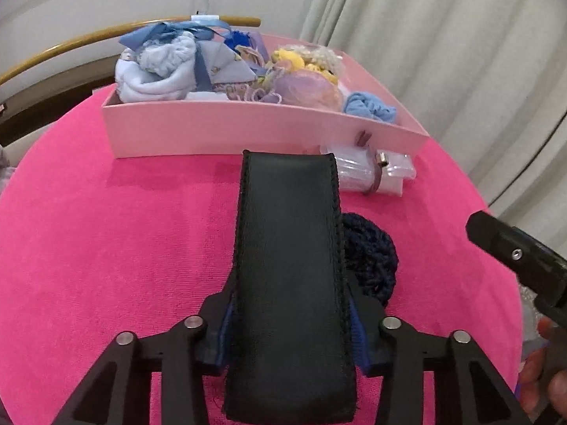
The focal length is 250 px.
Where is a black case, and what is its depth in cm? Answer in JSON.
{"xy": [290, 277], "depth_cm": 9.7}
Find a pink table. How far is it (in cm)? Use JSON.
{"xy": [94, 254], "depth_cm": 14.1}
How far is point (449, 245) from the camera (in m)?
0.25
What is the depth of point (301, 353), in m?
0.08
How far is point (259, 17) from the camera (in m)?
1.22
